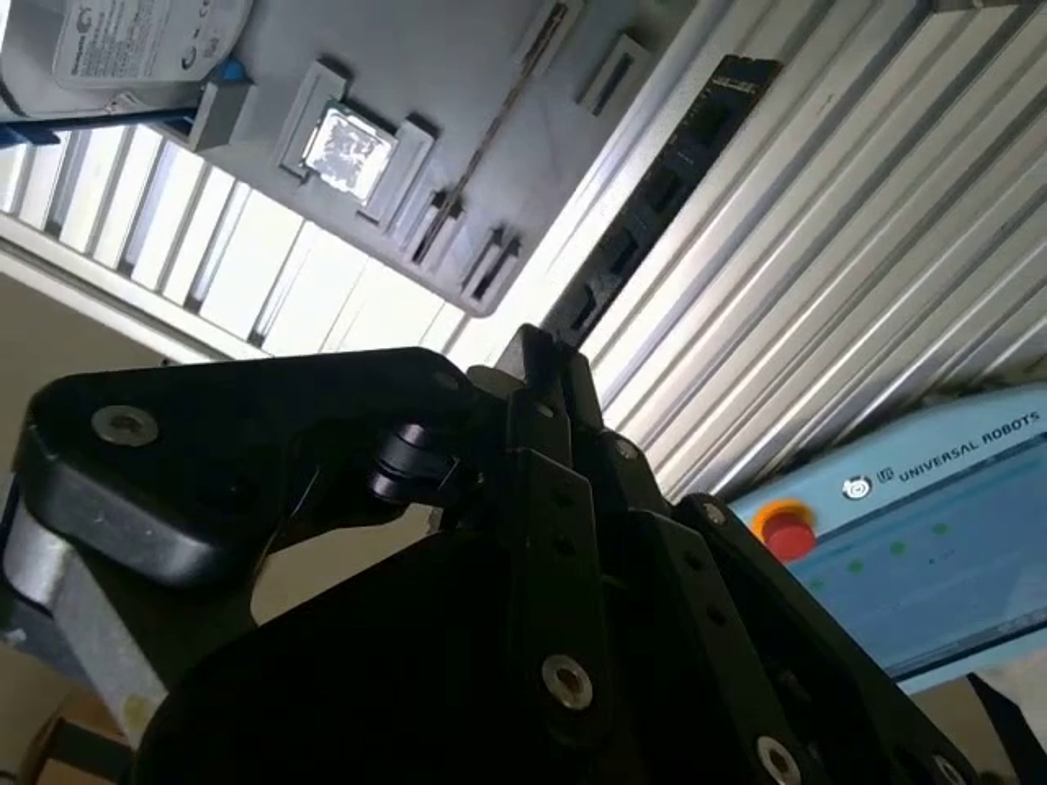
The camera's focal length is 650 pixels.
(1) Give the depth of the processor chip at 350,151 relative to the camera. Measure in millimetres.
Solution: Its depth is about 311 millimetres.
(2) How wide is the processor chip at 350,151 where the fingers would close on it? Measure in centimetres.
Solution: roughly 3.6 centimetres
